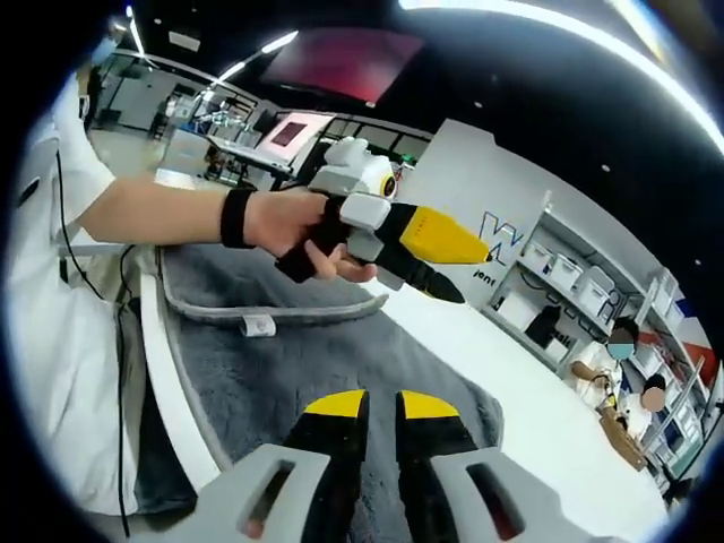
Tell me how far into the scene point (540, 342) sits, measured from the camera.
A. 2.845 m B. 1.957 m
B
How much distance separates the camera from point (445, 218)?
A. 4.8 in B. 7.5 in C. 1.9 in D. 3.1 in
A
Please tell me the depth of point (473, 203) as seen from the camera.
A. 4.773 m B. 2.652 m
B
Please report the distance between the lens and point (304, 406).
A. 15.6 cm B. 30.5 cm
A
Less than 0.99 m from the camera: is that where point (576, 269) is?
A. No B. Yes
A
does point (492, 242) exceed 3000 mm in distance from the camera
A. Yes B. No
B
